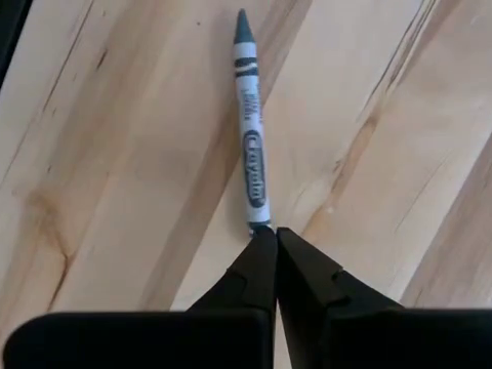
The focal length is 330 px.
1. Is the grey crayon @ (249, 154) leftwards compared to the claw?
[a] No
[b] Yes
b
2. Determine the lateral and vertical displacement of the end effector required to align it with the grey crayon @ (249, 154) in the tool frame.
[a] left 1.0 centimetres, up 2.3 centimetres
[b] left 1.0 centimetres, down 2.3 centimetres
a
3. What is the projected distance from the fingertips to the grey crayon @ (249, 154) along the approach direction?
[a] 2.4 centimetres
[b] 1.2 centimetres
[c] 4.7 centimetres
a
